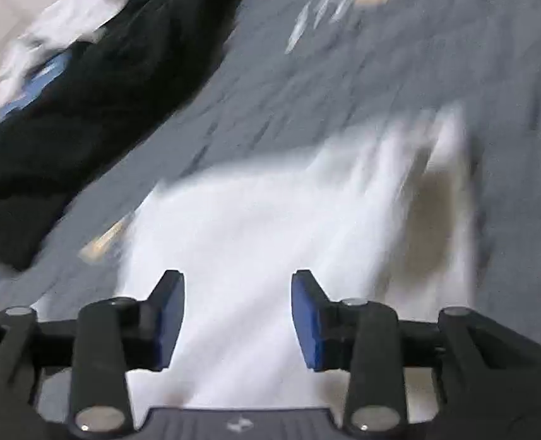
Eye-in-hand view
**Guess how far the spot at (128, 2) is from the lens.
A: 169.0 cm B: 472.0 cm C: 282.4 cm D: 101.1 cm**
D

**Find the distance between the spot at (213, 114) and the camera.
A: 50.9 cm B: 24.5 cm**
A

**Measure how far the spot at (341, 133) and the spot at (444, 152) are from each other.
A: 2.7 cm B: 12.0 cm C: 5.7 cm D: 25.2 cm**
B

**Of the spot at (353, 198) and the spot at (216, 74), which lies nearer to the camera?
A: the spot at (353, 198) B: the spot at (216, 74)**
A

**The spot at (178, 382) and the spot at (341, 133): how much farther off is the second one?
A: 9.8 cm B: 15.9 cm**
A

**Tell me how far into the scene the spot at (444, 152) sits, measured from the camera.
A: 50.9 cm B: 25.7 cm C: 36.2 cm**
B

